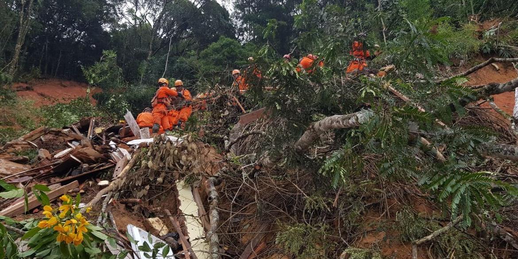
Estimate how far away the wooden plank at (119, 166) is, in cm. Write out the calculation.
Endpoints: (126, 157), (112, 176)
True size ~ 36.4 cm
Size in pixels = sqrt((126 - 112)**2 + (176 - 157)**2) = 24 px
Focal length ~ 300 px
Distance = focal length * true size / size in pixels = 300 * 36.4 / 24 = 455.0 cm
